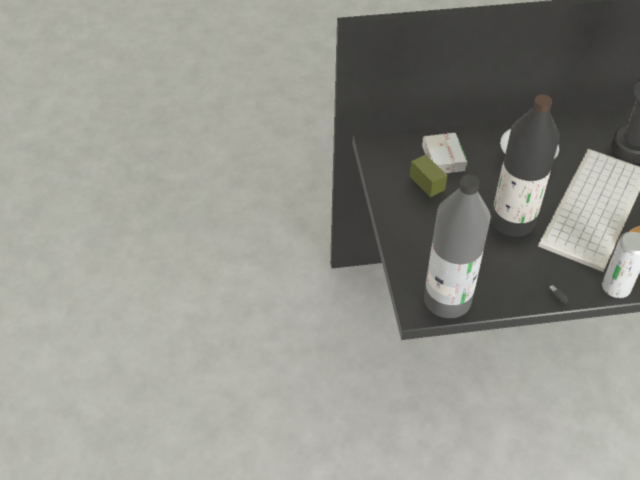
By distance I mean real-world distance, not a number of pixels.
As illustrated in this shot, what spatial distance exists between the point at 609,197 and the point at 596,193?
2.7cm

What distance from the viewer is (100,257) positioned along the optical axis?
2607 mm

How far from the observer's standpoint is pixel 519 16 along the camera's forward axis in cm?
200.9

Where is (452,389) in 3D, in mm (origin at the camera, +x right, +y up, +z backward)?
(339, -382, -2333)

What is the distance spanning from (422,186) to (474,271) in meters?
0.338

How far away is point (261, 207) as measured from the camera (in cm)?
273.9

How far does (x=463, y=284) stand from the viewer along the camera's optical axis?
1.589 m

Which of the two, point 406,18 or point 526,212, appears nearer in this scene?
point 526,212

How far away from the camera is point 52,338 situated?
7.953 feet

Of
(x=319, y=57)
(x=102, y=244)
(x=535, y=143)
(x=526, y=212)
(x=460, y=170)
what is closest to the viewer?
(x=535, y=143)

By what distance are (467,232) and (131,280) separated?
4.339ft

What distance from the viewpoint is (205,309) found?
249.1 centimetres

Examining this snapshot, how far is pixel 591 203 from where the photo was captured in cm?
182.8

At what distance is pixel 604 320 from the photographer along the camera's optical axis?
2479 millimetres

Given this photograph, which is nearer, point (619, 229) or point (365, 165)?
point (619, 229)

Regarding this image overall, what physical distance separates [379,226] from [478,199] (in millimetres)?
362

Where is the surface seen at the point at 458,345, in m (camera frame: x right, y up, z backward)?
(0.368, -0.280, -2.421)
